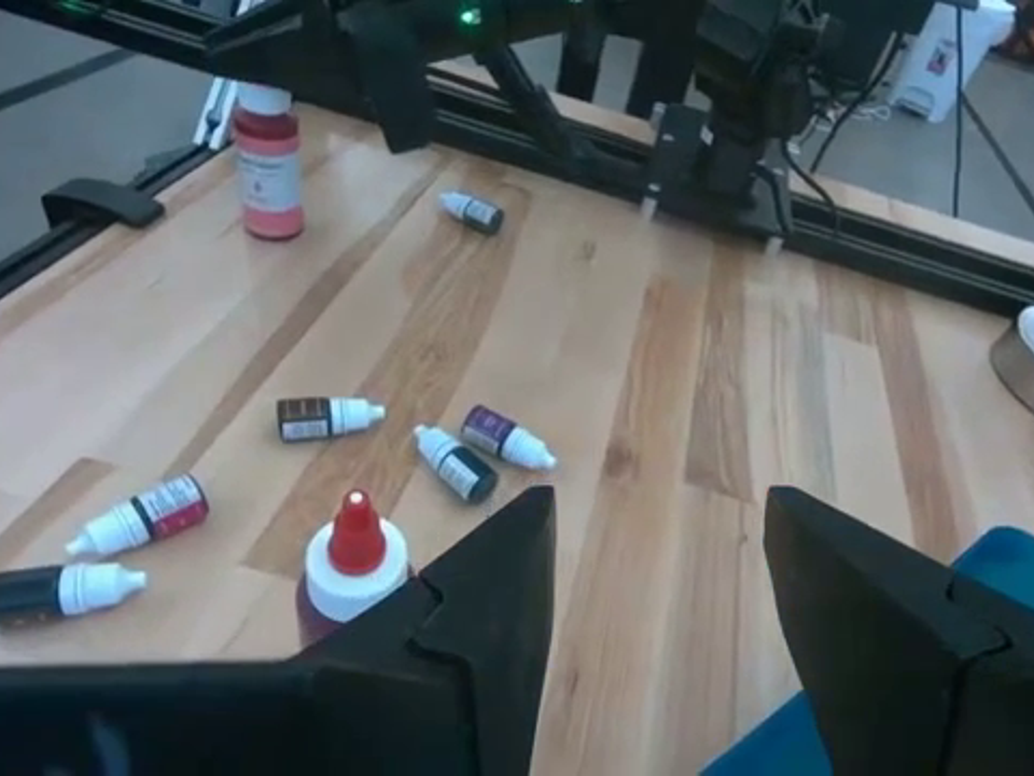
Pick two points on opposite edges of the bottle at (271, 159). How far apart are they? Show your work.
Actual size ≈ 3.4 cm
Endpoints: (237, 162), (298, 158)
Apparent size = √((298 − 237)² + (162 − 158)²) = 61 px
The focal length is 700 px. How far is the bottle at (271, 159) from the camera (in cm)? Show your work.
Distance = focal length × actual size / apparent size = 700 × 3.4 / 61 = 39.0 cm
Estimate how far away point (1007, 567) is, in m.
0.313
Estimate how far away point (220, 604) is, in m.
0.269
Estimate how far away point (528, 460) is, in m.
0.344
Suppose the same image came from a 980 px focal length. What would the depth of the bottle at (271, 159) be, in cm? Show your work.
Distance = focal length × actual size / apparent size = 980 × 3.4 / 61 = 54.6 cm
